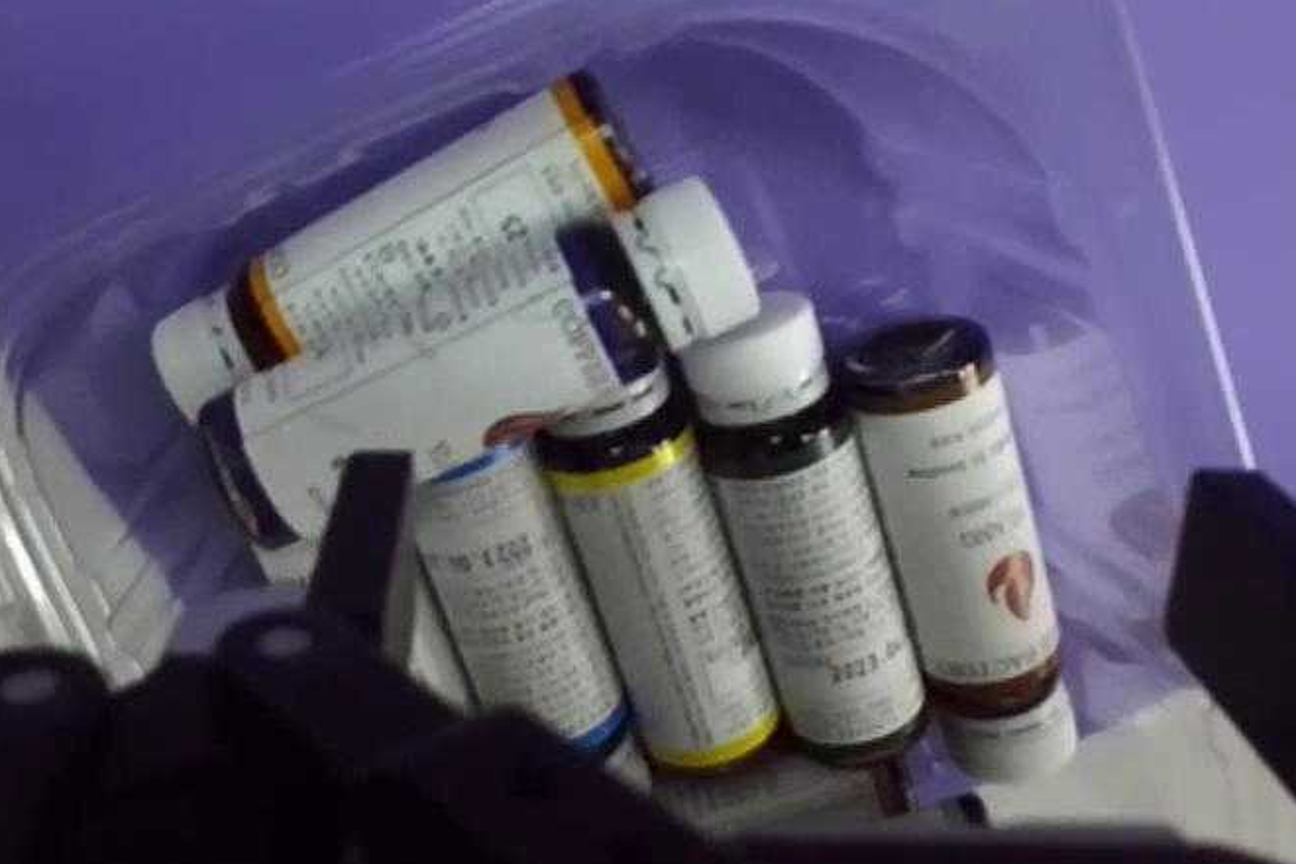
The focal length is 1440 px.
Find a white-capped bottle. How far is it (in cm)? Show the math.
Position in the image: (566, 311)
Opposite edges: (224, 489), (731, 229)
Apparent size = √((731 - 224)² + (489 - 229)²) = 570 px
Physical size ≈ 8.1 cm
Depth = focal length · physical size / apparent size = 1440 · 8.1 / 570 = 20.5 cm
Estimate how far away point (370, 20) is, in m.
0.220
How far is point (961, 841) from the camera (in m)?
0.097
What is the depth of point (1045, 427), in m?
0.238
